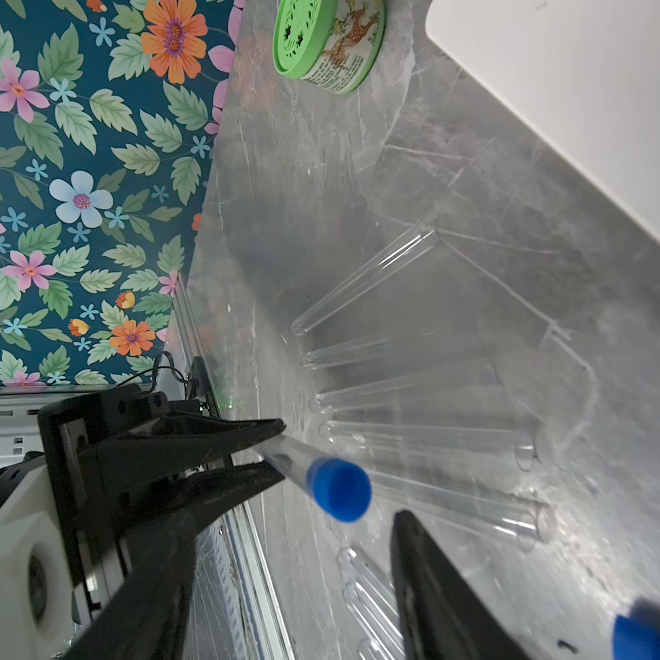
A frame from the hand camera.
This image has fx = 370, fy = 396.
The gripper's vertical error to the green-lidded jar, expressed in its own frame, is 135 mm up.
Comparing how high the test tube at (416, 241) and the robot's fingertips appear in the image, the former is higher.
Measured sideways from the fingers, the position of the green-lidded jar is 27 mm right.
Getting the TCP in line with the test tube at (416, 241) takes 77 mm right and 30 mm up.
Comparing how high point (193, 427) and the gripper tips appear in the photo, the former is higher.
